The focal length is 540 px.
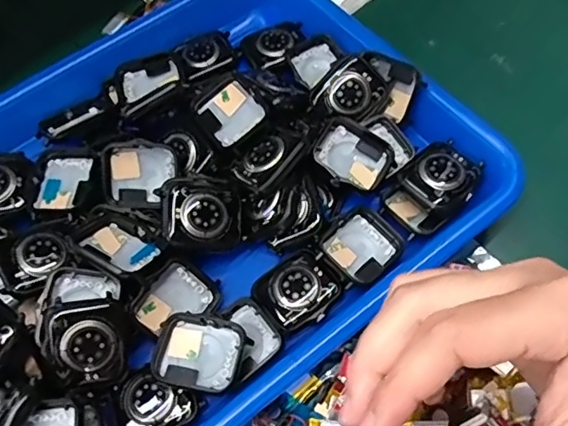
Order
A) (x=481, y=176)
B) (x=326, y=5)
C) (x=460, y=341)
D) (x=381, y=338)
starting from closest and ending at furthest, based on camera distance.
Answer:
1. (x=460, y=341)
2. (x=381, y=338)
3. (x=481, y=176)
4. (x=326, y=5)

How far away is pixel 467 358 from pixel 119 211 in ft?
0.662

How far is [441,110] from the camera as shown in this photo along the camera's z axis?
1.048 feet

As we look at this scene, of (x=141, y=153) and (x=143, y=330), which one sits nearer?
(x=143, y=330)

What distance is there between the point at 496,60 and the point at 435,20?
56 mm

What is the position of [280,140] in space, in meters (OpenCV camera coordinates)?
(-0.002, -0.039, 0.297)

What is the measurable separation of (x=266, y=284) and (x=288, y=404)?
0.062 meters

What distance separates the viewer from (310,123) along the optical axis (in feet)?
1.068

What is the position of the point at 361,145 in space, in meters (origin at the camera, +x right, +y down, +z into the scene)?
(0.045, -0.039, 0.318)

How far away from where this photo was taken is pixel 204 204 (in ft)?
0.938

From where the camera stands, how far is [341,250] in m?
0.291

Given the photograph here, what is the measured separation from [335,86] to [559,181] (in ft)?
0.486

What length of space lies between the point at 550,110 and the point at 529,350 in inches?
9.58

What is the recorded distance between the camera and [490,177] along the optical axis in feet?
0.979

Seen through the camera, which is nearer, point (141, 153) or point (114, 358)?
point (114, 358)

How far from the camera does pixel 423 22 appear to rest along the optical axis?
0.406 metres

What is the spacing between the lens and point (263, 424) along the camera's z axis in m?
0.249

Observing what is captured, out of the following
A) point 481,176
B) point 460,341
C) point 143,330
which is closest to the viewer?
point 460,341

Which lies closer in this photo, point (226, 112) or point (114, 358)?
point (114, 358)

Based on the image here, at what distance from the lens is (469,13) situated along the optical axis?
40.9 cm

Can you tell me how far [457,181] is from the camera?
0.959ft

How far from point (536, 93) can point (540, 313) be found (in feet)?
0.814

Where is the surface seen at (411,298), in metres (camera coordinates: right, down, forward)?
(0.044, 0.029, 0.185)
